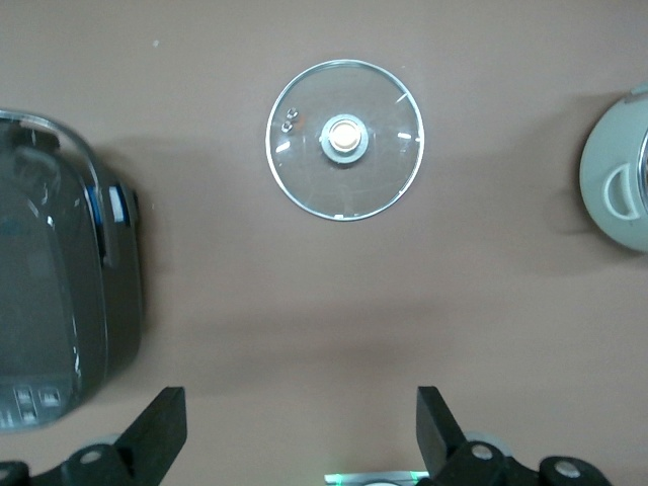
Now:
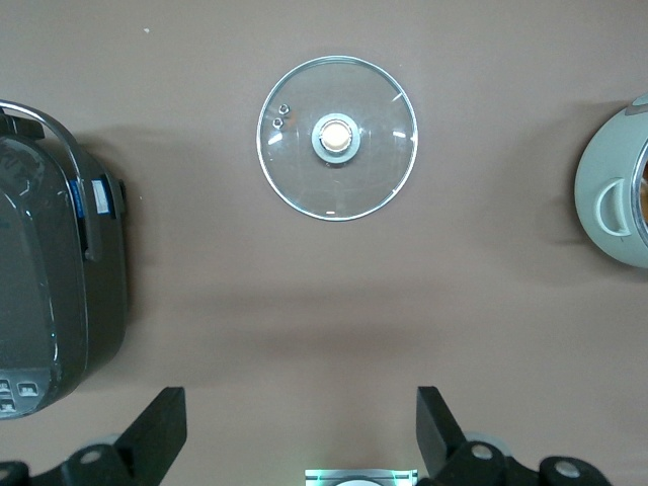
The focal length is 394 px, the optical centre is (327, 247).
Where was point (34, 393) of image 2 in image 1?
[56, 401]
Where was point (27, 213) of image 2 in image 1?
[49, 220]
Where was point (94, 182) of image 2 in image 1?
[111, 191]
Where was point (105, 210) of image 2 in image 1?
[121, 218]
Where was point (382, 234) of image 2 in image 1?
[393, 232]
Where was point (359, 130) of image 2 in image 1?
[367, 129]
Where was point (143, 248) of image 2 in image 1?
[156, 256]
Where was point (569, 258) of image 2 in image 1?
[578, 248]
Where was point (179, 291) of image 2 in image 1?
[193, 297]
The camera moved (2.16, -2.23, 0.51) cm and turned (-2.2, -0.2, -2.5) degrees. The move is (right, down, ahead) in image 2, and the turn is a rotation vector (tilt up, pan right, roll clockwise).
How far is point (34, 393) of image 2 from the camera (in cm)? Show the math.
Match in image 1: (56, 401)
Lens distortion: small
Corrected for the turn = (56, 401) rotated by (2.2, 0.2, 2.5) degrees = (56, 372)
Disparity in x = 56 - 34 = 22 px
Pixels from centre = 56 - 327 = -271 px
Depth = (focal length * move right - pixels from centre * move ahead) / disparity = (394 * 2.16 - (-271) * 0.51) / 22 = (851.04 - (-138.21)) / 22 = 989.25 / 22 = 45.0 cm
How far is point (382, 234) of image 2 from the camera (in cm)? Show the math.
Match in image 1: (393, 232)
Lens distortion: small
Corrected for the turn = (393, 232) rotated by (2.2, 0.2, 2.5) degrees = (395, 220)
Disparity in y = 220 - 234 = -14 px
Pixels from centre = 220 - 247 = -27 px
Depth = (focal length * move down - pixels from centre * move ahead) / disparity = (394 * (-2.23) - (-27) * 0.51) / (-14) = (-878.62 - (-13.77)) / (-14) = -864.85 / (-14) = 61.8 cm
